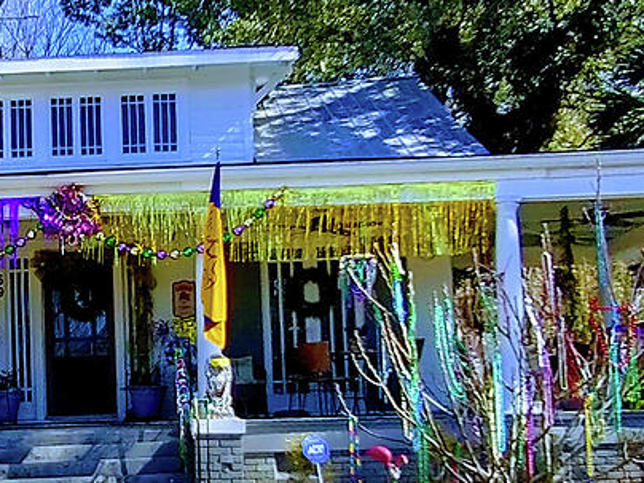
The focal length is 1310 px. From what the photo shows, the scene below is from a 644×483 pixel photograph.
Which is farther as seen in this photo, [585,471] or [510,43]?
[510,43]

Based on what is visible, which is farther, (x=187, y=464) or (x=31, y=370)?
(x=31, y=370)

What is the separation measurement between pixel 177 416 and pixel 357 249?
9.58 ft

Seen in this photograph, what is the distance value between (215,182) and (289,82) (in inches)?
498

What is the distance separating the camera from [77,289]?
656 inches

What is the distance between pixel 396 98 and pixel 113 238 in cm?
658

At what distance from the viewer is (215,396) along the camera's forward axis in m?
13.2

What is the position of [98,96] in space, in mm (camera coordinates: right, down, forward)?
(-2795, -1809, 16154)

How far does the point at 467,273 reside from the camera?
1706cm

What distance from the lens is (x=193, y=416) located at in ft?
44.1

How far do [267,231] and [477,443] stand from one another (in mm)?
5998

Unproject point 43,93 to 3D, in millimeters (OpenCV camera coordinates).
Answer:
(-3474, -1849, 16110)

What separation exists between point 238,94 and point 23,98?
2693 mm

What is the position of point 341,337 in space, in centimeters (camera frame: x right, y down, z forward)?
(25, 123, 1714)

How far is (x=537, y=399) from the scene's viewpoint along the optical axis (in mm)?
11953

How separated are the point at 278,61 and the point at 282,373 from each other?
13.1 feet

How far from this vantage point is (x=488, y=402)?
8643 millimetres

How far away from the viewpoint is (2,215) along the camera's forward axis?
1412 cm

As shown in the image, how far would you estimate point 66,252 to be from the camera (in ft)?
53.8

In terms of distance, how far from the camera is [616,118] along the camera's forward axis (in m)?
24.8

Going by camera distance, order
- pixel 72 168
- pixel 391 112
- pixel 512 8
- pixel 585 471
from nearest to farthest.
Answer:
pixel 585 471
pixel 72 168
pixel 391 112
pixel 512 8

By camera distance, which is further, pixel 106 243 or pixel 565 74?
pixel 565 74

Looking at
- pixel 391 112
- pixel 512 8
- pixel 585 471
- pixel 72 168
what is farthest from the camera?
pixel 512 8
